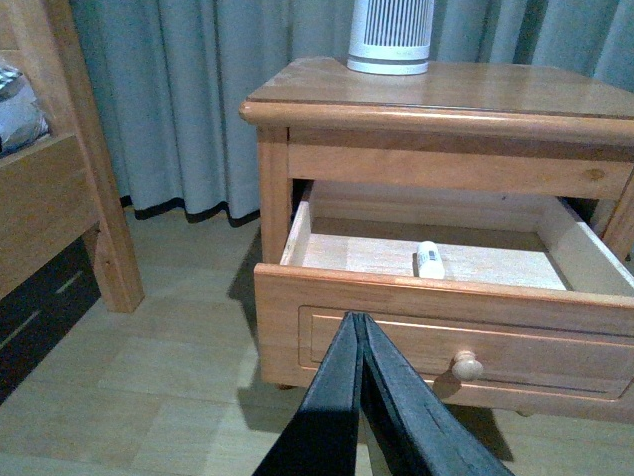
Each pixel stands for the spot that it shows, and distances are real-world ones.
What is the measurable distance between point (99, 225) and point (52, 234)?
119 mm

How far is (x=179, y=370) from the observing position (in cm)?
71.3

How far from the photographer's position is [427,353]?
13.61 inches

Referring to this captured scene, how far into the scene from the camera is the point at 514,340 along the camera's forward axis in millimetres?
328

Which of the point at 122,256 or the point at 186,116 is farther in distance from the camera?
the point at 186,116

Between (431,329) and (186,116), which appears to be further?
(186,116)

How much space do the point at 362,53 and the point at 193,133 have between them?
58.7 centimetres

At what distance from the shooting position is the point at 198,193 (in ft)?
3.713

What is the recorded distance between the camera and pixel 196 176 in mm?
1106

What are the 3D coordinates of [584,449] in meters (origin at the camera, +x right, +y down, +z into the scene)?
(0.408, 0.323, 0.598)

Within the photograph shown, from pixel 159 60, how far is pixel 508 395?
103.3 cm

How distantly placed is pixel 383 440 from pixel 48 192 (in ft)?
2.227

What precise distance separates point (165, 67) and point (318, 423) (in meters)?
1.103

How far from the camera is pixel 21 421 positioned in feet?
2.036

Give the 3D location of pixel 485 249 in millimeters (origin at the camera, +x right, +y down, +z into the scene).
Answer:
(231, 16, 545)

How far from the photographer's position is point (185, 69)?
37.97 inches

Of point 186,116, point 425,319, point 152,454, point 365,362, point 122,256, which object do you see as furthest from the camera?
point 186,116

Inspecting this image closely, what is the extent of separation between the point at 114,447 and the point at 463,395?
1.702 feet

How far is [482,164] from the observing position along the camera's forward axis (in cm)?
43.8

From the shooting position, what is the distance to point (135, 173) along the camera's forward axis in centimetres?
108.7

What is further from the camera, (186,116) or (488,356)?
(186,116)

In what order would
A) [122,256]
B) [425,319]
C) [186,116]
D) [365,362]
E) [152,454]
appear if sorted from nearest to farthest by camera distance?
[365,362], [425,319], [152,454], [122,256], [186,116]

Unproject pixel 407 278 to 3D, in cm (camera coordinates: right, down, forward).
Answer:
(7.2, 3.2, 31.7)
